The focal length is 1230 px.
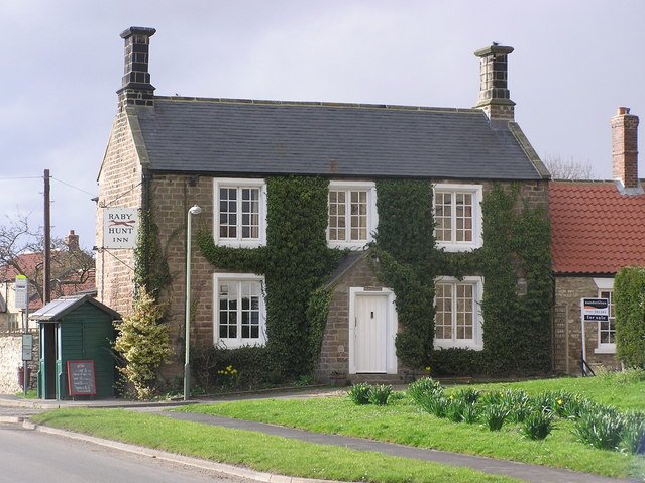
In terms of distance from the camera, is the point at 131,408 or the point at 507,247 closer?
the point at 131,408

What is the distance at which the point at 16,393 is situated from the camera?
38.8m

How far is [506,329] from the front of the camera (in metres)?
35.4

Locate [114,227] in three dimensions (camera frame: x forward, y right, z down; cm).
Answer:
(3347, -567, -39)

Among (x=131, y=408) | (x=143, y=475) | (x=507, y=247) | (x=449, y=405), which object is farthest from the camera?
(x=507, y=247)

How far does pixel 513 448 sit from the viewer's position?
17.5 m

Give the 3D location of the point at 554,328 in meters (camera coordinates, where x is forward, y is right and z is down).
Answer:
(35.78, 6.77, 2.53)

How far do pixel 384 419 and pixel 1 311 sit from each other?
48048 millimetres

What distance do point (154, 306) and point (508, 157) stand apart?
1159 centimetres

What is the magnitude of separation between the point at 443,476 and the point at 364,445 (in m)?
4.48

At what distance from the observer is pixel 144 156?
3340cm

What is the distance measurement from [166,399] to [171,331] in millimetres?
2159

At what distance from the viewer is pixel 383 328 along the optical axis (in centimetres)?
3413

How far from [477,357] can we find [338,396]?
7.75 meters

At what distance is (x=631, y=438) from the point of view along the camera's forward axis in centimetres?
1636

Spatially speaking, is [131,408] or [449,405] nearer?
[449,405]

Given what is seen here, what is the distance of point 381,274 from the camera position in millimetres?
33813

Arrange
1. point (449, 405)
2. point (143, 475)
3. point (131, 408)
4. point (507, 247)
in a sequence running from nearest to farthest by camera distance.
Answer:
point (143, 475)
point (449, 405)
point (131, 408)
point (507, 247)

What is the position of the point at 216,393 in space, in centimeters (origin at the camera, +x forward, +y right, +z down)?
(3269, -282, 406)

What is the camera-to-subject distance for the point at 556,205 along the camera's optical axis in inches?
1495

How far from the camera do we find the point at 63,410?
2654 centimetres

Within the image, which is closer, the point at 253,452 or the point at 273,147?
the point at 253,452

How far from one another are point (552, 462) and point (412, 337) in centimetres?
1734
